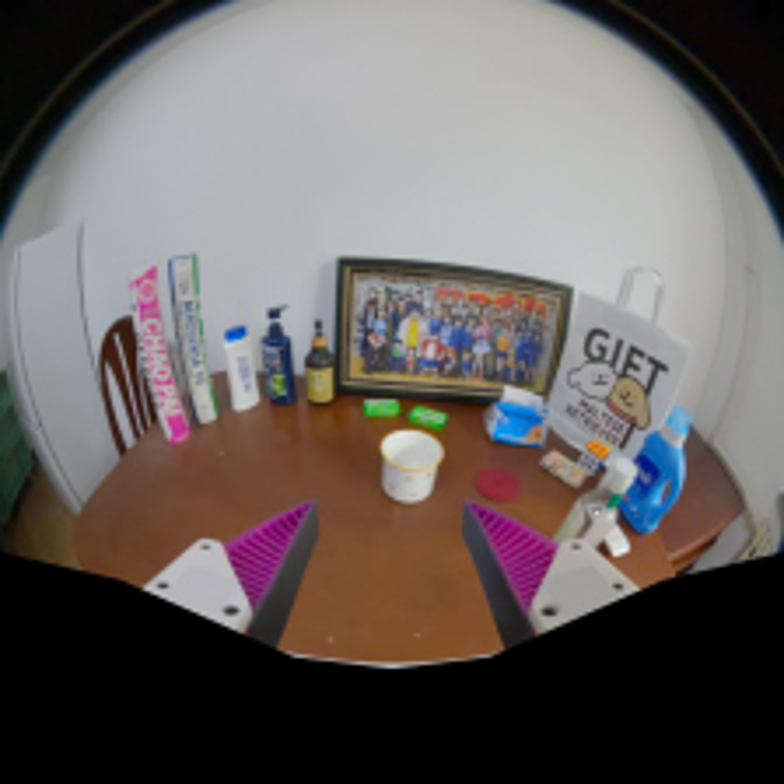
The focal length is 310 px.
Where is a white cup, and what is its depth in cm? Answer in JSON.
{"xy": [397, 481], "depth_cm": 46.4}
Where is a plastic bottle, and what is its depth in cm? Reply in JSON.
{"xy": [274, 348], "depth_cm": 64.1}
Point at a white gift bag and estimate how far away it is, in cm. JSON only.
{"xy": [617, 376], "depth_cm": 52.0}
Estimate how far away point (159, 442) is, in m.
0.535
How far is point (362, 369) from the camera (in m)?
0.772
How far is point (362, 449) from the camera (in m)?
0.603
